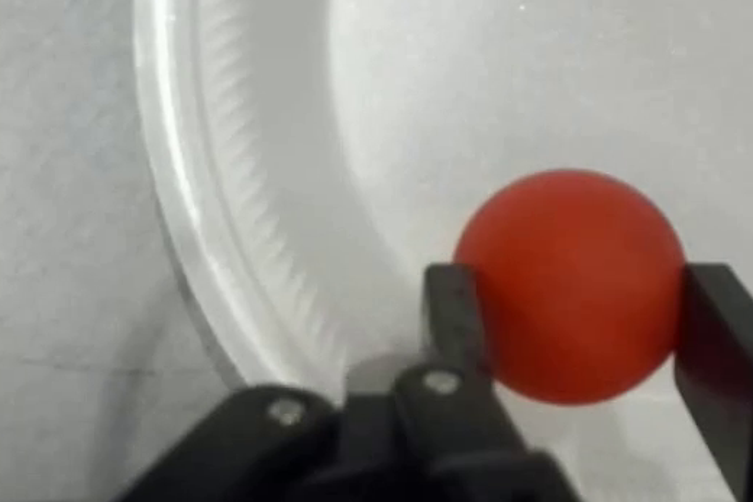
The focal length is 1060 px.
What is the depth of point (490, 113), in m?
0.223
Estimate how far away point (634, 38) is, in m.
0.227
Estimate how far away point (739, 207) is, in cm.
23.3
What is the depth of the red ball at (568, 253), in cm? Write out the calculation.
Physical size ≈ 3.7 cm
Endpoints: (541, 172), (617, 397)
Size in the image = √((617 − 541)² + (397 − 172)²) = 237 px
Depth = focal length × physical size ÷ size in the image = 1060 × 3.7 ÷ 237 = 16.5 cm
